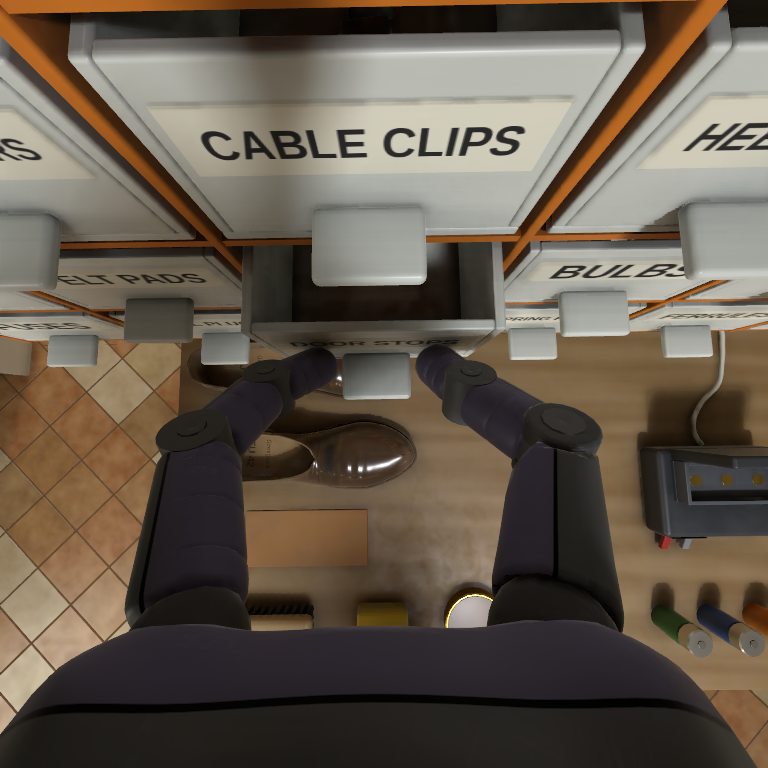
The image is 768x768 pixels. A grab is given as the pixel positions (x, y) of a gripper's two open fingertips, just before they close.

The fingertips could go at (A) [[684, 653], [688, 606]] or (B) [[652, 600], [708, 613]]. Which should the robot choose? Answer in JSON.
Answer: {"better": "A", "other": "slips"}

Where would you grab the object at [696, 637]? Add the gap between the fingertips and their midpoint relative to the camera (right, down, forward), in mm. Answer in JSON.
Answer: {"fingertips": [[669, 646], [689, 611]], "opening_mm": 54, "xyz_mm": [396, 328, 438]}

